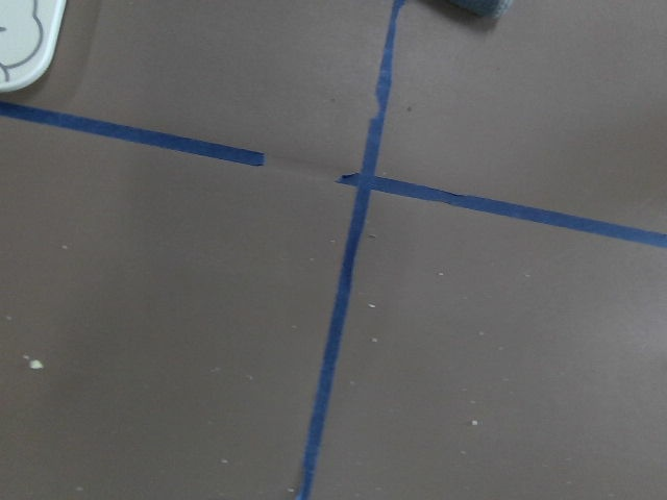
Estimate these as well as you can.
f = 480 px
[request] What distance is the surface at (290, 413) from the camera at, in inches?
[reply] 13.0 in
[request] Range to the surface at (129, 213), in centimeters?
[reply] 32.7 cm
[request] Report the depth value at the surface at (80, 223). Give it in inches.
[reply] 12.7 in
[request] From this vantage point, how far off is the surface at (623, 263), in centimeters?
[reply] 35.8 cm
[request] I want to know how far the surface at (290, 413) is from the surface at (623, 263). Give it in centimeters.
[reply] 26.8 cm
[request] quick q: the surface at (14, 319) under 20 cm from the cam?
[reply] no
